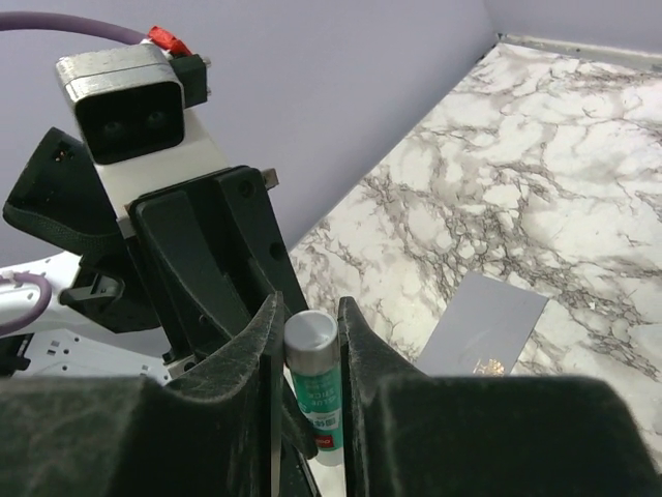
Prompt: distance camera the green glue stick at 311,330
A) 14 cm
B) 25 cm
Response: A)

